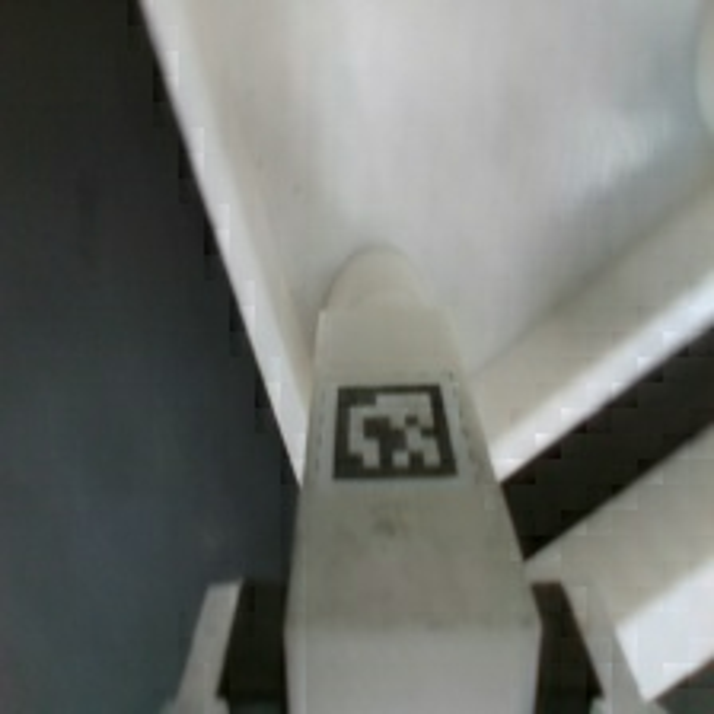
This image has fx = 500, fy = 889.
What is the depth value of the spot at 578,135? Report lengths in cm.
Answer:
Depth: 14.0 cm.
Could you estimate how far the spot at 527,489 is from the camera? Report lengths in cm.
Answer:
Approximately 16.5 cm.
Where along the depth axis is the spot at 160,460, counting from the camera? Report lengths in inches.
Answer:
Looks like 6.0 in.
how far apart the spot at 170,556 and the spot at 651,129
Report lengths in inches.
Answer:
I get 6.3 in.
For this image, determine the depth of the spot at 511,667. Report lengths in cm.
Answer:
Its depth is about 6.0 cm.
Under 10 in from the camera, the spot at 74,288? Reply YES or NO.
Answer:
YES
